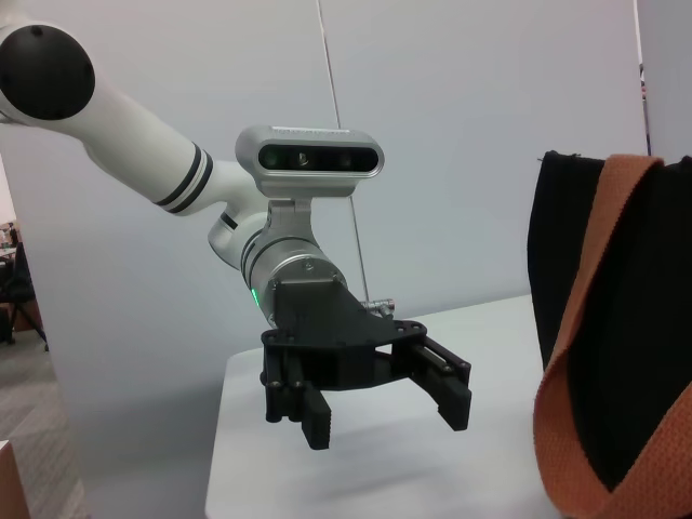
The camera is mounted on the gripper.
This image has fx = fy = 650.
Point to the bag, then give the depth in centimeters.
<649, 358>, 26 centimeters
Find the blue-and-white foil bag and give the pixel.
Not in this picture.
Estimate how far from the lens the spot at pixel <589, 52> is. Round it.
85 centimeters.
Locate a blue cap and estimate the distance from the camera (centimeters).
No blue cap in view.
